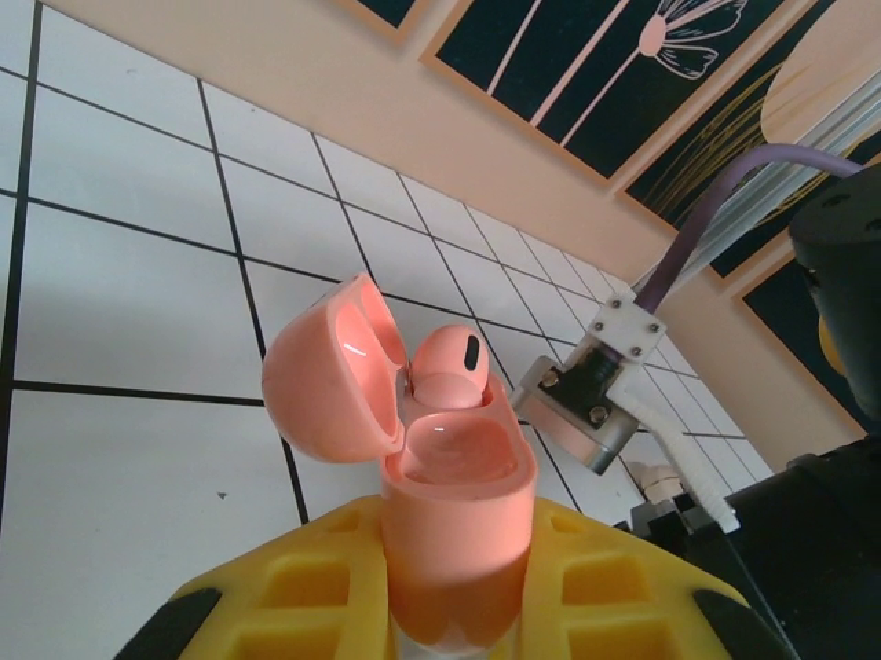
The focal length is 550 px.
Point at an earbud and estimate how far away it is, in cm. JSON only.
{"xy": [450, 363], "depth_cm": 9.6}
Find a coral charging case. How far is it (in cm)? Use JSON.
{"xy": [457, 468], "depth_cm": 7.9}
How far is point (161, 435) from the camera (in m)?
0.203
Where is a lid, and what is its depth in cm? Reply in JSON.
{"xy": [335, 363], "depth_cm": 6.7}
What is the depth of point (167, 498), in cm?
18.9
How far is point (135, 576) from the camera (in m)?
0.167
